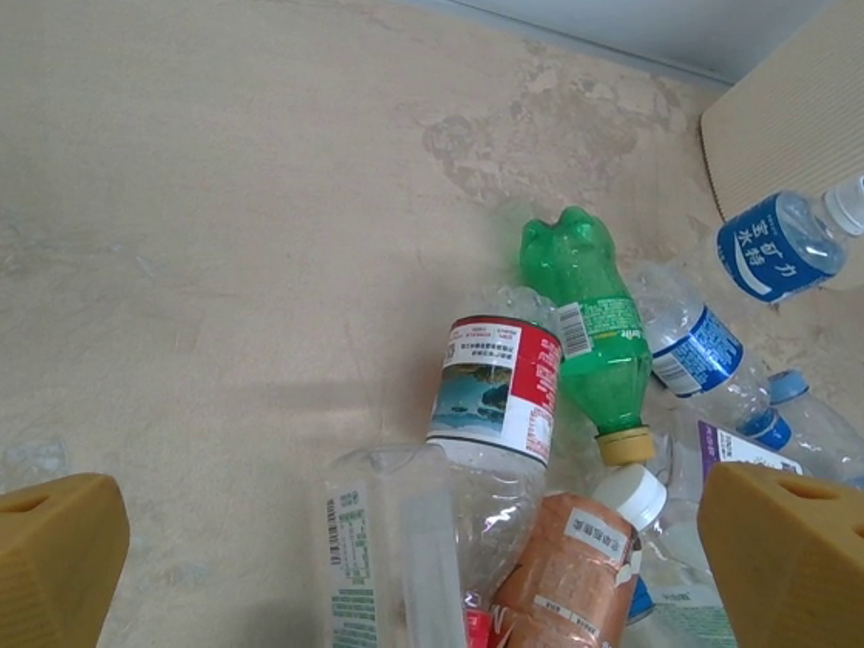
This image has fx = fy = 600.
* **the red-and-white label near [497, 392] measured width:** 2 inches
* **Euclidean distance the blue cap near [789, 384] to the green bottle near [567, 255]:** 9 inches
